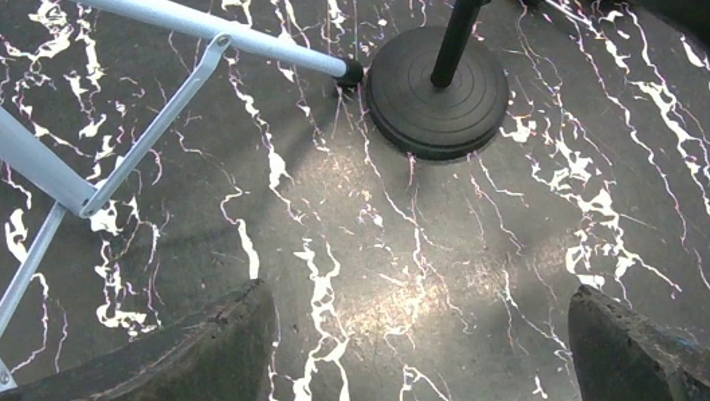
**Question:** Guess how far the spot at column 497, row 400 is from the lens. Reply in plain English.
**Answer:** In camera coordinates, the spot at column 497, row 400 has a depth of 0.380 meters.

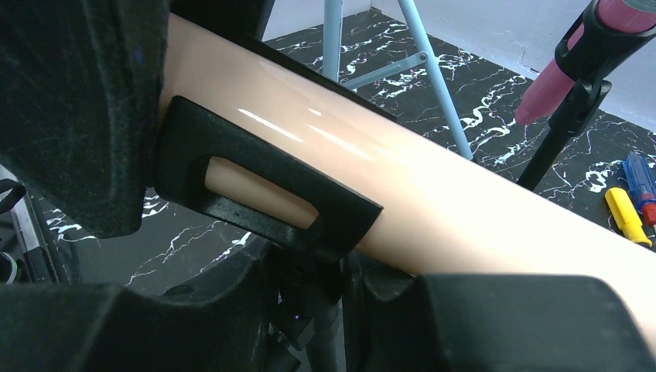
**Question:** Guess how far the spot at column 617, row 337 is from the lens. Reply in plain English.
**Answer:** In camera coordinates, the spot at column 617, row 337 has a depth of 0.030 meters.

